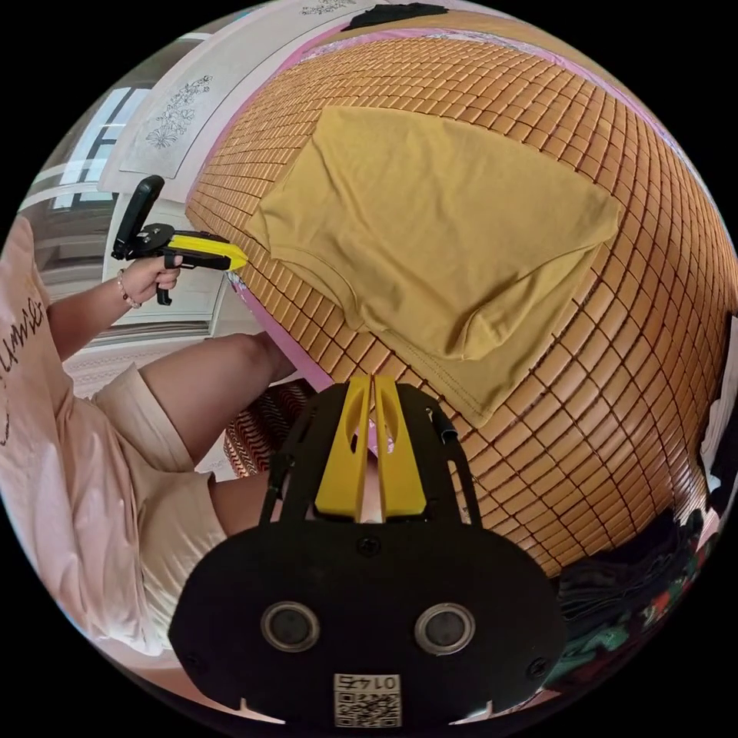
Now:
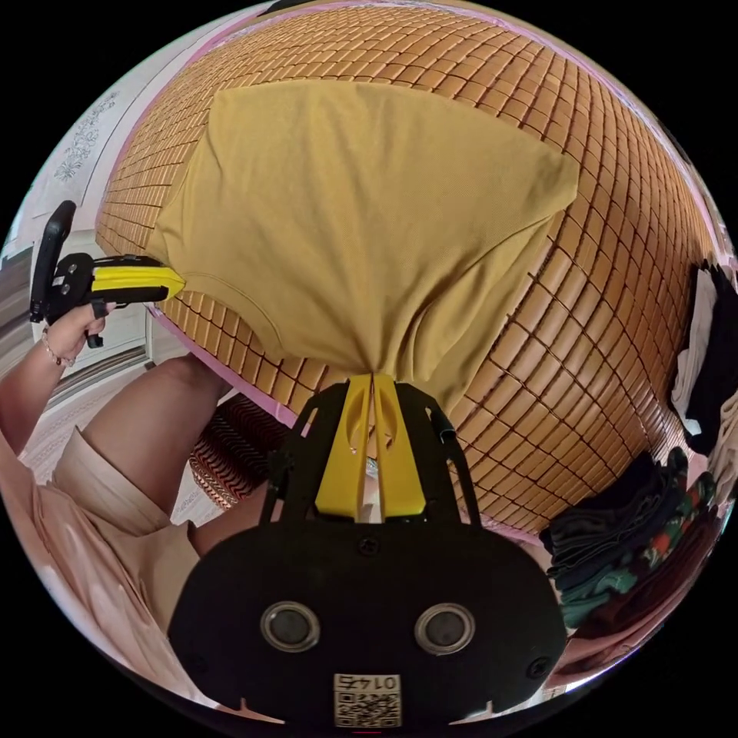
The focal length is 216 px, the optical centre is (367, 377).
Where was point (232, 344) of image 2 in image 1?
[307, 323]
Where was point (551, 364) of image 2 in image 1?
[590, 390]
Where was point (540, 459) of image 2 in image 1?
[567, 491]
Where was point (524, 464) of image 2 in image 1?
[552, 493]
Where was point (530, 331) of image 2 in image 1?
[573, 354]
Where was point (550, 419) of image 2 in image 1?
[583, 448]
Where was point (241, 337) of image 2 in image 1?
[317, 319]
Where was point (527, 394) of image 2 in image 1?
[565, 416]
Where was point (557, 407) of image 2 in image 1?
[592, 436]
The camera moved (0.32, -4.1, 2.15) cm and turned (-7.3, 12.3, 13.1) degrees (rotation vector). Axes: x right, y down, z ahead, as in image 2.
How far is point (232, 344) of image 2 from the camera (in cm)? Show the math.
Same point in image 1: (307, 323)
Lens distortion: too large to triangulate
Depth by eye: about 22.5 cm
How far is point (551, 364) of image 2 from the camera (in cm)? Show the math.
Same point in image 1: (590, 390)
Lens distortion: too large to triangulate
Depth by eye: about 15.8 cm
